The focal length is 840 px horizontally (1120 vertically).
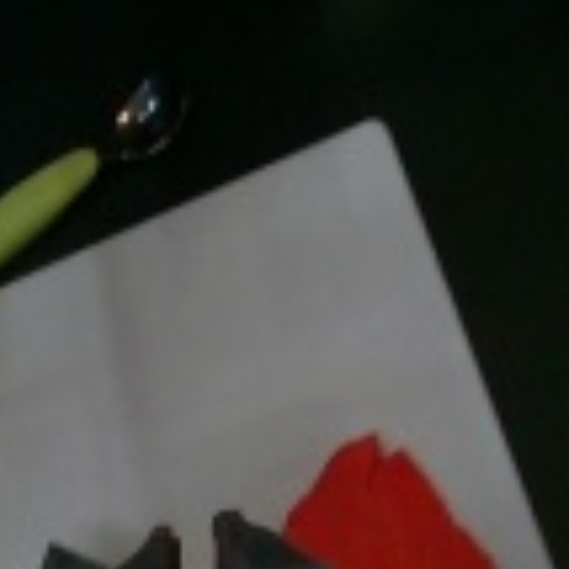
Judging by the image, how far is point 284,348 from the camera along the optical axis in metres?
0.371

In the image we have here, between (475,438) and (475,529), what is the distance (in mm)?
29

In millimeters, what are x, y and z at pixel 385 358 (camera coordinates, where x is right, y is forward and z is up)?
(42, 364, -25)

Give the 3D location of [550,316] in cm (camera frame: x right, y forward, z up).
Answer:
(11.1, 36.7, -1.1)

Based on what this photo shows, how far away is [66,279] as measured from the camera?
1.300 feet

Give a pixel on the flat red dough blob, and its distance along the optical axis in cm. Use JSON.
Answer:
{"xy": [390, 550], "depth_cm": 32.1}

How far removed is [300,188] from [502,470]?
135mm

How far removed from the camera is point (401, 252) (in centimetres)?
38.5

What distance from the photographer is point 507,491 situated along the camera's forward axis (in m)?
0.336

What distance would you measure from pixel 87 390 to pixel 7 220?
0.255 ft

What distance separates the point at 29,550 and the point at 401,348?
17.3 centimetres

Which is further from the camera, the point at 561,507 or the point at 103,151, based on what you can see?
the point at 103,151

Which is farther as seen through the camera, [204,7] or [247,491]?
[204,7]

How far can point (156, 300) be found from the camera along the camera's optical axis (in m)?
0.386

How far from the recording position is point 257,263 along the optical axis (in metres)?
0.390

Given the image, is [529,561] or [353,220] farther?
[353,220]

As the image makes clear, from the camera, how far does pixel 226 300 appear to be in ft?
1.256

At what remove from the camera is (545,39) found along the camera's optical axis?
0.425 meters
